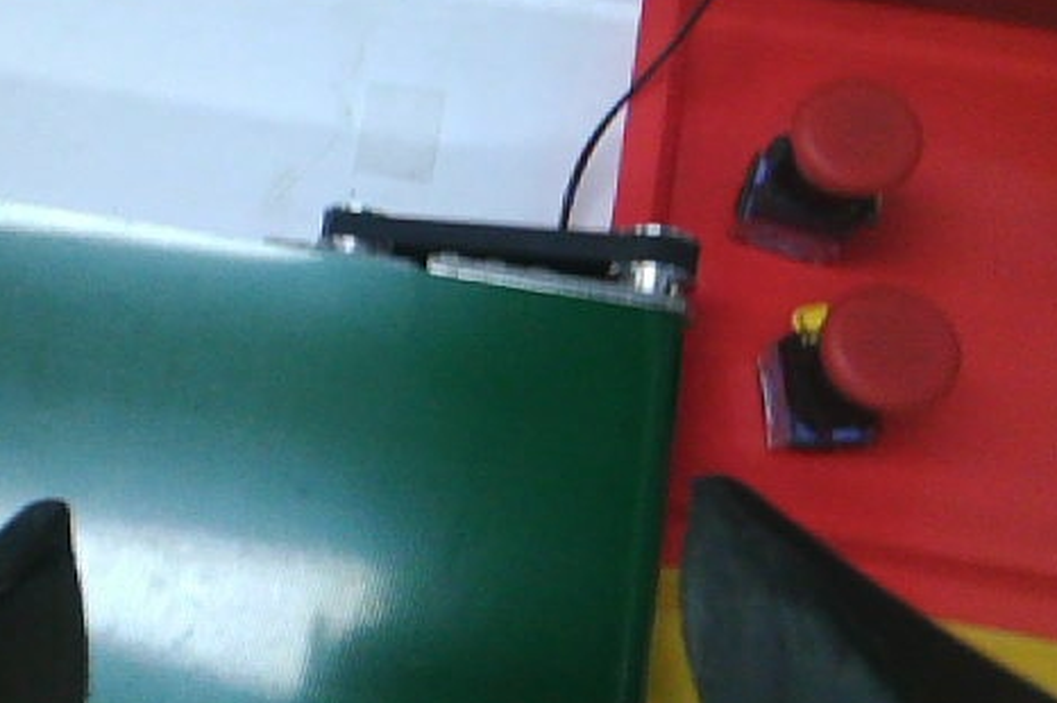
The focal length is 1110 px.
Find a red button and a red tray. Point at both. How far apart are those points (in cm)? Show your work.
Red button: at (856, 132), depth ≈ 32.8 cm
Red tray: at (971, 511), depth ≈ 35.7 cm
Gap across the image ≈ 12.7 cm
Depth gap = 35.7 - 32.8 = 2.9 cm
Distance = √(gap across the image² + depth gap²) = √(12.7² + 2.9²) = 13.0 cm
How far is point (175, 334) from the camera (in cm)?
31.8
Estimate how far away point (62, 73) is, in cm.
42.7
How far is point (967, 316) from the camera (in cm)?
37.9
